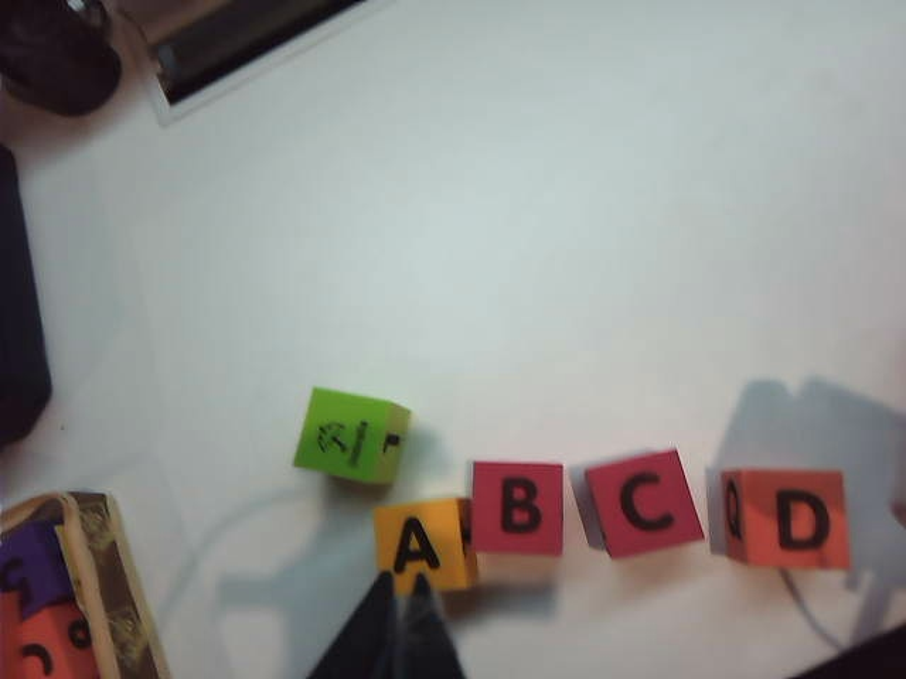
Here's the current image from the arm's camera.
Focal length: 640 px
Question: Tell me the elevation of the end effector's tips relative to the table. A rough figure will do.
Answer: The fingertips are 32 centimeters off the table.

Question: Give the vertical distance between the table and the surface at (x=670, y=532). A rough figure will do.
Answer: Relative to the table, the height of the surface at (x=670, y=532) is 6 centimeters.

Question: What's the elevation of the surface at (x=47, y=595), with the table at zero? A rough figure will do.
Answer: Relative to the table, the height of the surface at (x=47, y=595) is 5 centimeters.

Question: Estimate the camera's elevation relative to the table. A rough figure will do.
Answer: The lens's height over the table is 42 centimeters.

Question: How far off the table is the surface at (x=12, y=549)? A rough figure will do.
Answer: The surface at (x=12, y=549) is 5 centimeters above the table.

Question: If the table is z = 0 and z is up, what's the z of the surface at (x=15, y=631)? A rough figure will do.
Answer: Relative to the table, the height of the surface at (x=15, y=631) is 6 centimeters.

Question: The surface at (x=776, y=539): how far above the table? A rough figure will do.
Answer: Relative to the table, the height of the surface at (x=776, y=539) is 5 centimeters.

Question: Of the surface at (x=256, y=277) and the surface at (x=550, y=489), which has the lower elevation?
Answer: Of the surface at (x=256, y=277) and the surface at (x=550, y=489), the surface at (x=256, y=277) is lower.

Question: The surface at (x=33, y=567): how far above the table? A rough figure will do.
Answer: Relative to the table, the height of the surface at (x=33, y=567) is 5 centimeters.

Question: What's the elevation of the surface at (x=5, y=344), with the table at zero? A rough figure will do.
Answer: The surface at (x=5, y=344) is 4 centimeters above the table.

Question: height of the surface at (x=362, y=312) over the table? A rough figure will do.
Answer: Measured up from the table, the surface at (x=362, y=312) is at 0 centimeters.

